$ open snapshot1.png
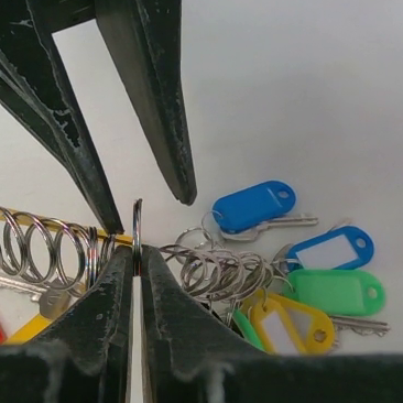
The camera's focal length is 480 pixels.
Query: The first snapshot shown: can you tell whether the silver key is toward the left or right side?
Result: Right
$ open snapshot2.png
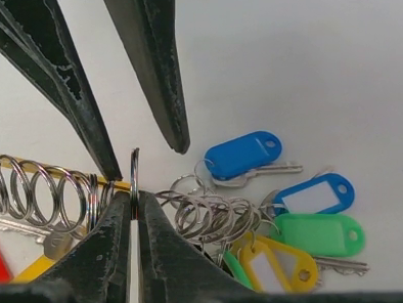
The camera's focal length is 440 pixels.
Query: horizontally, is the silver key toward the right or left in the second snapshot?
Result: Right
